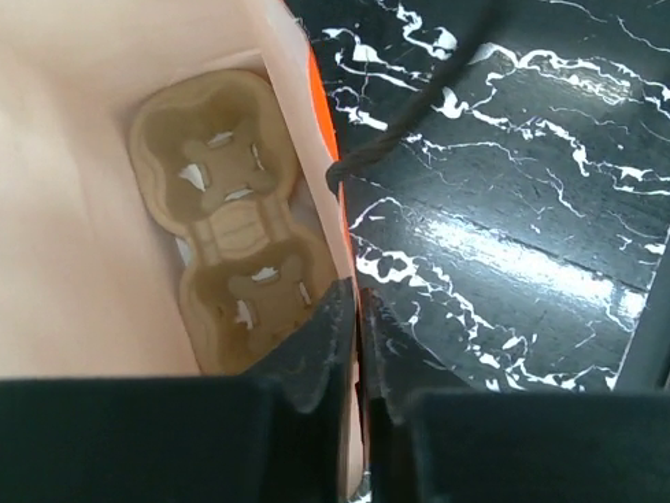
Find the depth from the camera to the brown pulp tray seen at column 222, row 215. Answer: 0.356 m
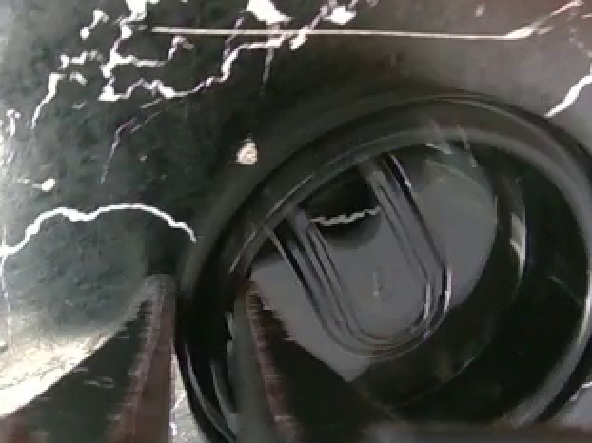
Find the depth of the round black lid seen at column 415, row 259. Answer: 0.166 m
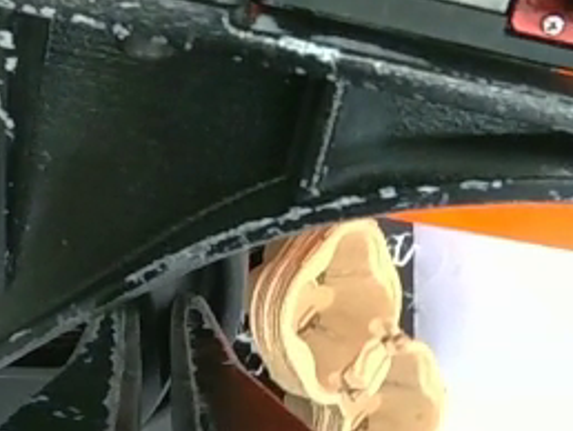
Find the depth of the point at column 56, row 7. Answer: 0.094 m
